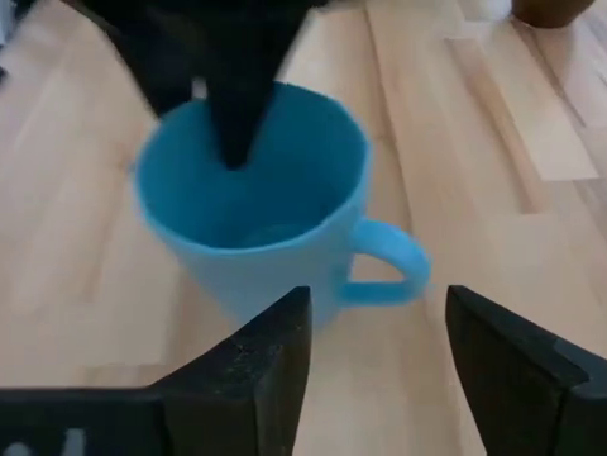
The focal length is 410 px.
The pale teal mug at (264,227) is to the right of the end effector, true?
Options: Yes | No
No
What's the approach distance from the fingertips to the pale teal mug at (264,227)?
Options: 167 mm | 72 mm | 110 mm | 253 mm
110 mm
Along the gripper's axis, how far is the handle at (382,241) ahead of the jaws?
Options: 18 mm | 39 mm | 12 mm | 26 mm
39 mm
